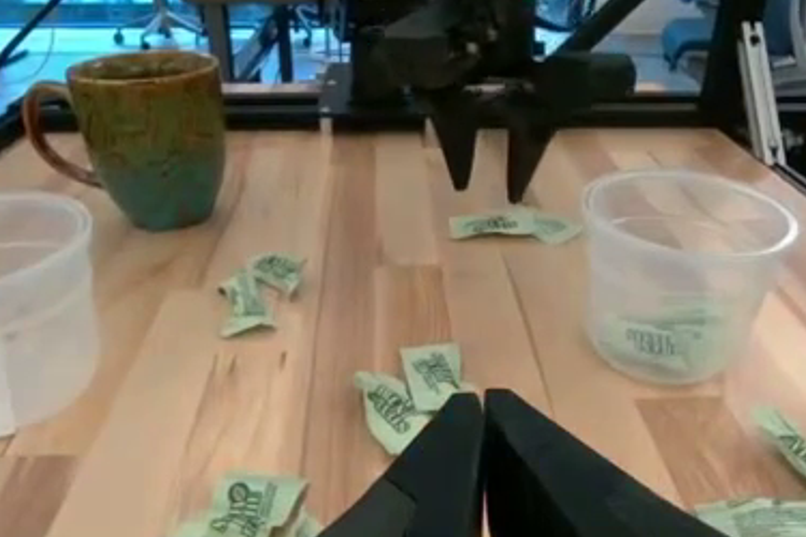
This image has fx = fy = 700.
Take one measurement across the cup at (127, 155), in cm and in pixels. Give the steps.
True span ≈ 13.0 cm
Opposite edges: (117, 57), (134, 223)
Apparent span = sqrt((134 - 117)^2 + (223 - 57)^2) = 167 px
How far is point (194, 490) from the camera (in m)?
0.308
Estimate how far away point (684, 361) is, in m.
0.371
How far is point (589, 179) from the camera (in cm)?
63.7
